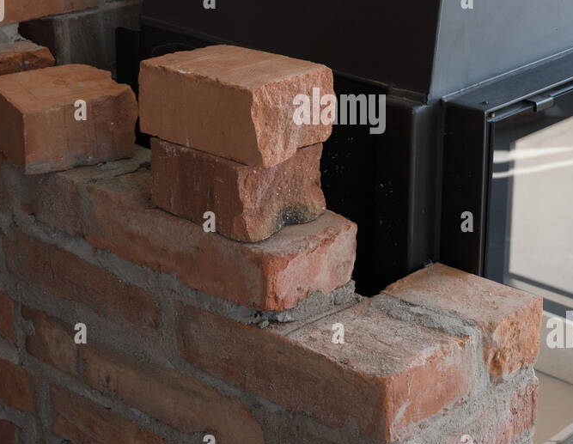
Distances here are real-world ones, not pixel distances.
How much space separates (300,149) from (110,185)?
0.21 m

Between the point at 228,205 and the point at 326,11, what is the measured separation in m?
0.23

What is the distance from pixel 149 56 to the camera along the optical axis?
133cm

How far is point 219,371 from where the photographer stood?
1.11 m

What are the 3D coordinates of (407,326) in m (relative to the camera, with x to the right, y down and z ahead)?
(0.10, 0.09, 1.02)

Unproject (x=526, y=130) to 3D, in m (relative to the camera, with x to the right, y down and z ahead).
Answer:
(0.23, -0.09, 1.17)

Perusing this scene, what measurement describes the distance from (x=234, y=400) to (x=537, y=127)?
399mm

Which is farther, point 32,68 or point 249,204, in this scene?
point 32,68

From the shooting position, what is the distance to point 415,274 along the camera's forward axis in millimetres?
1101

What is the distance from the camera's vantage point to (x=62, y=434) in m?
1.35

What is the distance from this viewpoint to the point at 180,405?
1171 millimetres

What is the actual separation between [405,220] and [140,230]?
0.25m

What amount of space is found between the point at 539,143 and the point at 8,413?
2.00 m

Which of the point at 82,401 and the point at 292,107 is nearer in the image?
the point at 292,107

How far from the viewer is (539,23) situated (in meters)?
1.14

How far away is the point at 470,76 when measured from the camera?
1.08 meters

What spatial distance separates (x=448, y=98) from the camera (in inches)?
41.7

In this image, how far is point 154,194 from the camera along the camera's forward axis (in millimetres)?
1101

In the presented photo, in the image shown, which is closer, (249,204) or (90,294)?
(249,204)

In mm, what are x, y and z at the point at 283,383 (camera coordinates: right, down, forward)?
(-3, 138, 1045)

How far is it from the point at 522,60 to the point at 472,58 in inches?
3.0
